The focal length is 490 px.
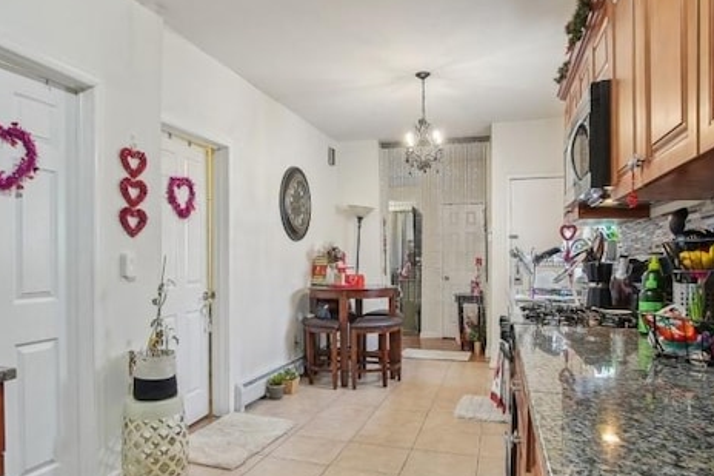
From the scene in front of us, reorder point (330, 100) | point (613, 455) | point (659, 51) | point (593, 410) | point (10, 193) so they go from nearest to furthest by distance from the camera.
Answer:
point (613, 455)
point (593, 410)
point (659, 51)
point (10, 193)
point (330, 100)

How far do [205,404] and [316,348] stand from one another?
1.42 metres

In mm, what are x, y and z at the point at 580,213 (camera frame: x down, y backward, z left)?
(-122, -2527, -1136)

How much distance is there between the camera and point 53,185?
7.38ft

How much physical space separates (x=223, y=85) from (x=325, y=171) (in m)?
2.12

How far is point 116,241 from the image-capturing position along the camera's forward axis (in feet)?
8.01

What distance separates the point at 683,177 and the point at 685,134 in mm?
280

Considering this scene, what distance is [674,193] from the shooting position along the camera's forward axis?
1.71m

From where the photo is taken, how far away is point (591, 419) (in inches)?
37.2

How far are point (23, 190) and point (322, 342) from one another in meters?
3.26

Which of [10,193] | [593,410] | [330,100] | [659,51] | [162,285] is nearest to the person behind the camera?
[593,410]

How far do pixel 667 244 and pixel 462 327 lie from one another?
4.65 meters

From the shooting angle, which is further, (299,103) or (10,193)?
(299,103)

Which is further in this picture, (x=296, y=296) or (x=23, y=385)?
(x=296, y=296)

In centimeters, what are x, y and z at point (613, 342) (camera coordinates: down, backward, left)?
(39, -180, -94)

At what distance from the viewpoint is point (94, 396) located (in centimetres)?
229

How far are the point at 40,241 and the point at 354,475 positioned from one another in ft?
6.44

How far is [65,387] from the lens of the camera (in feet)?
7.38

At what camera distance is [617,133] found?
5.89ft

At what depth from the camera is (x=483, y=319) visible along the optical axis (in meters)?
6.08

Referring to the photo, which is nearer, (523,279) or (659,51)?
(659,51)

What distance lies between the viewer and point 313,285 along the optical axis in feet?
16.3

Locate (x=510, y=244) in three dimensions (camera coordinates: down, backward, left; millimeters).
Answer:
(72, -5214, -1614)
